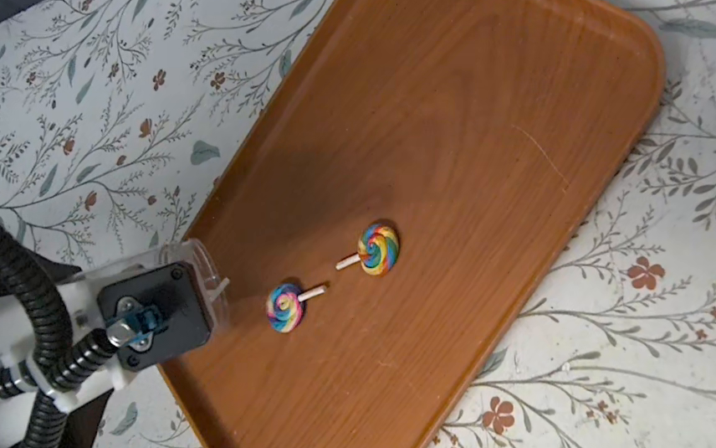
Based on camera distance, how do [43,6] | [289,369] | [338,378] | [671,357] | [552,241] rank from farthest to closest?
[43,6]
[289,369]
[338,378]
[552,241]
[671,357]

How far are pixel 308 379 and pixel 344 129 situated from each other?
138mm

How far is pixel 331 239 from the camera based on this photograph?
336 millimetres

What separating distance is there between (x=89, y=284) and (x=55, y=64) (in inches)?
18.38

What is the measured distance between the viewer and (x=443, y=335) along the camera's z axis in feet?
0.90

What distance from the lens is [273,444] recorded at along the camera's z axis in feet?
1.07

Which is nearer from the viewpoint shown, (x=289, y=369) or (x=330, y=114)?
(x=289, y=369)

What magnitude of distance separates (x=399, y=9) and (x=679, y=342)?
243mm

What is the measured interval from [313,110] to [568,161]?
17.6cm

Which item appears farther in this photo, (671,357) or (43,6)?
(43,6)

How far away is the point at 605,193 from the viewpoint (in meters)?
0.24

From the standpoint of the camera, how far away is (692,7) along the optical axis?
0.24m

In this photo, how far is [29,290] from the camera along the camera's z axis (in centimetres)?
19.0

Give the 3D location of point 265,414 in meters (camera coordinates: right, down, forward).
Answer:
(-0.049, 0.101, 0.335)

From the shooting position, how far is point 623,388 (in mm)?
218

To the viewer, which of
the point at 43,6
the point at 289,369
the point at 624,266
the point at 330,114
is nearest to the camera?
the point at 624,266

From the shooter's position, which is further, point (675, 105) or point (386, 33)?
point (386, 33)

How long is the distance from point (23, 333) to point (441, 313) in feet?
0.54

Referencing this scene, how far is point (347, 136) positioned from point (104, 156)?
0.26m

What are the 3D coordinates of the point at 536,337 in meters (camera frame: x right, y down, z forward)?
(0.083, 0.049, 0.248)

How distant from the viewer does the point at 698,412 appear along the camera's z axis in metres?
0.20

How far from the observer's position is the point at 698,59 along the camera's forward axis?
23.2 centimetres

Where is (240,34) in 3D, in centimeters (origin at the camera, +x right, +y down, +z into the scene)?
(-8.1, -13.0, 45.1)
